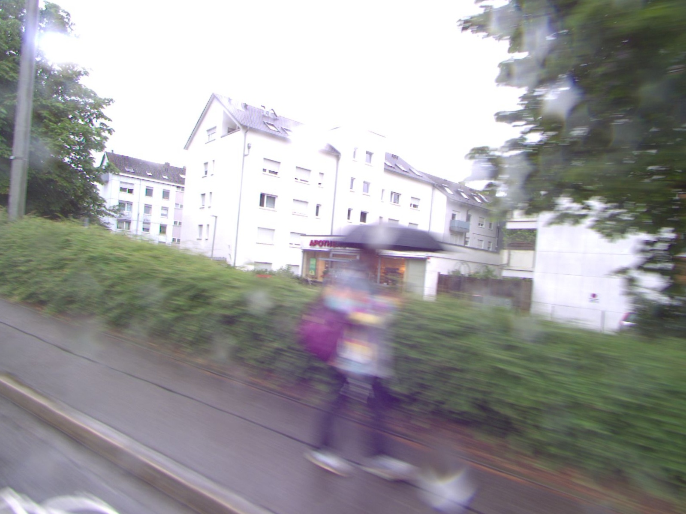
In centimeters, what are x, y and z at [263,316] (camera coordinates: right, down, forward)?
(-89, 64, 468)

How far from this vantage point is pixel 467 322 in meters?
3.85

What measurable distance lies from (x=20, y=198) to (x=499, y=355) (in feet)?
38.1

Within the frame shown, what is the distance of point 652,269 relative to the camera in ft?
19.4

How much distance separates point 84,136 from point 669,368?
24936 mm

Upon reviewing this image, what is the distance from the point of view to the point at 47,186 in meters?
22.7

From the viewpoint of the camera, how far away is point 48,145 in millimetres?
19447

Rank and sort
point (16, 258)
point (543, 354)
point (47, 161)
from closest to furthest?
1. point (543, 354)
2. point (16, 258)
3. point (47, 161)

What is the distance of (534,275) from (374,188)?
2182 cm

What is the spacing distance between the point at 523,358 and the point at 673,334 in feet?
16.3

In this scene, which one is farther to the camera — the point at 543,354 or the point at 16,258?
the point at 16,258

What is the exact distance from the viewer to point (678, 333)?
6474 mm

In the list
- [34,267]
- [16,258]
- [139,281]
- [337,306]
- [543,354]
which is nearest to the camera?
[337,306]

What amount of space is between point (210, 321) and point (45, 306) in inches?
136

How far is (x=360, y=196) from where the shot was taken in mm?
41578

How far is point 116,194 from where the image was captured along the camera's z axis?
64.1 meters

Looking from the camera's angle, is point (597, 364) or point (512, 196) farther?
point (512, 196)

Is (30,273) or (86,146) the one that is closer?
(30,273)

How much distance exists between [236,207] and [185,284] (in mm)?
30357

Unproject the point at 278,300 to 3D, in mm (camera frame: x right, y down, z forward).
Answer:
(-712, 470, 4665)

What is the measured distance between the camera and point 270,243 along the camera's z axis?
121ft

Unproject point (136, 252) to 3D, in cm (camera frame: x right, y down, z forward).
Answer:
(-297, -6, 604)

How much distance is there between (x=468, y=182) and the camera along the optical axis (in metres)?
6.71
